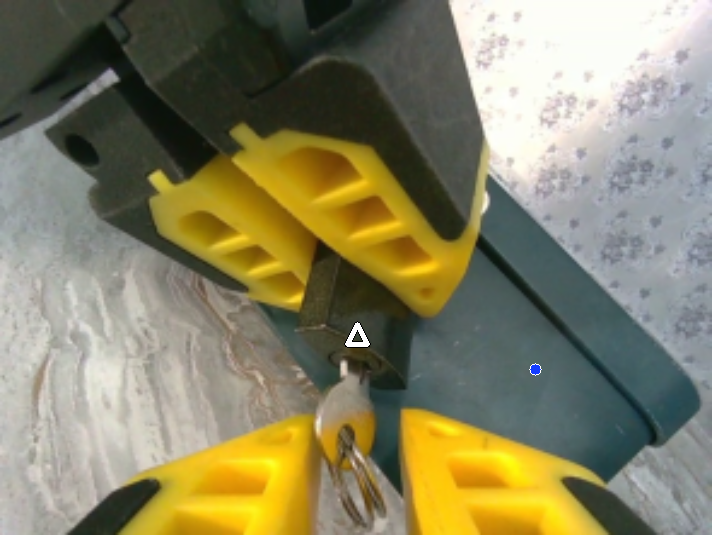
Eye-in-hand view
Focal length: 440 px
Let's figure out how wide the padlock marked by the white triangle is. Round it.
2 cm
